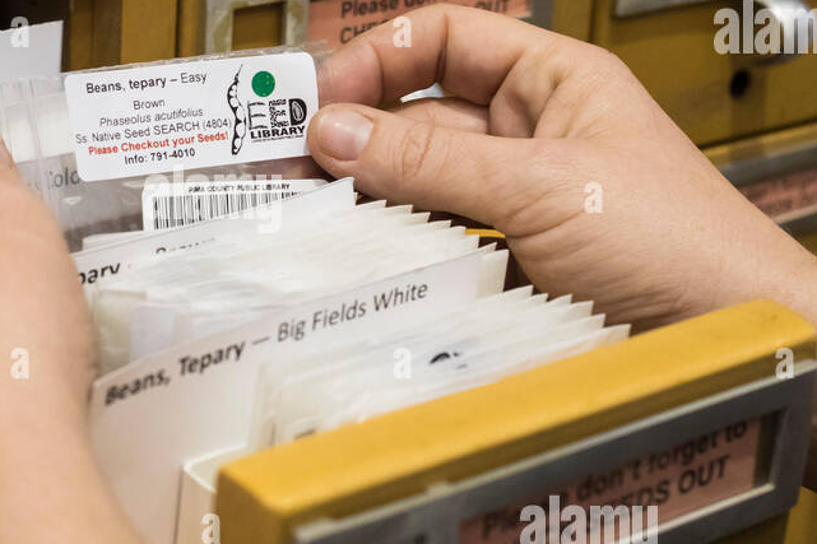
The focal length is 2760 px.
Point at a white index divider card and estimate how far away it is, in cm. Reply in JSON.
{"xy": [224, 387], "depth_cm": 68.1}
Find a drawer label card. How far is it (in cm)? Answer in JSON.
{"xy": [606, 508], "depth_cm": 66.3}
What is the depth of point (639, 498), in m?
0.673
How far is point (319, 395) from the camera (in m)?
0.667
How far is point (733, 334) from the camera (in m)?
0.681
